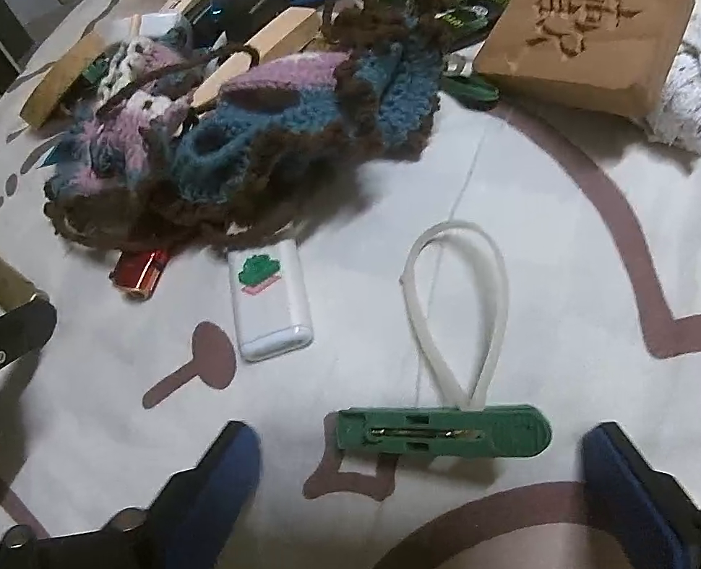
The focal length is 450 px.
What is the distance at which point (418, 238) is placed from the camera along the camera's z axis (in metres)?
0.131

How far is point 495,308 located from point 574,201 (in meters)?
0.045

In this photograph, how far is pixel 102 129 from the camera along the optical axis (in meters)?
0.141

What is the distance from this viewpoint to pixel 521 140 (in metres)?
0.137

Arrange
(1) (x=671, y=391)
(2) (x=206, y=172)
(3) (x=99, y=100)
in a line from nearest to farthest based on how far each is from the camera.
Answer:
(1) (x=671, y=391) → (2) (x=206, y=172) → (3) (x=99, y=100)

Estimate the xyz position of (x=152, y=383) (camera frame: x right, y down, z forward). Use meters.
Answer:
(-0.065, 0.031, 0.132)

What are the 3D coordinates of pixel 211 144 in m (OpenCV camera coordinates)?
(-0.043, -0.042, 0.127)

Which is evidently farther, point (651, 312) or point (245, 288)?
point (245, 288)

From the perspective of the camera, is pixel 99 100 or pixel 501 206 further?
pixel 99 100

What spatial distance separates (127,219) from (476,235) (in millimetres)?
120

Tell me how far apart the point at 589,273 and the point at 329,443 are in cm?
8.6

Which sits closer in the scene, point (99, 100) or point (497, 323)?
point (497, 323)

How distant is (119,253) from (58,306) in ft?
0.122

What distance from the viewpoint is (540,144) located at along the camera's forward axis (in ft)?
0.444

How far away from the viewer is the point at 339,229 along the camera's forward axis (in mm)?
138

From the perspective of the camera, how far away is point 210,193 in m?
0.129

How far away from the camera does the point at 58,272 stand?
6.55 inches

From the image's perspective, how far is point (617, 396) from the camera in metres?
0.098

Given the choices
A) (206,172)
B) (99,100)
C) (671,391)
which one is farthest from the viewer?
(99,100)

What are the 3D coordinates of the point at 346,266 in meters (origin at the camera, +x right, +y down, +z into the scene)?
(-0.001, -0.005, 0.133)

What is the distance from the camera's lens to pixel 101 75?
20.0 cm

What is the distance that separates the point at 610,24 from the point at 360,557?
0.174 meters

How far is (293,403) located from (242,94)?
92 mm
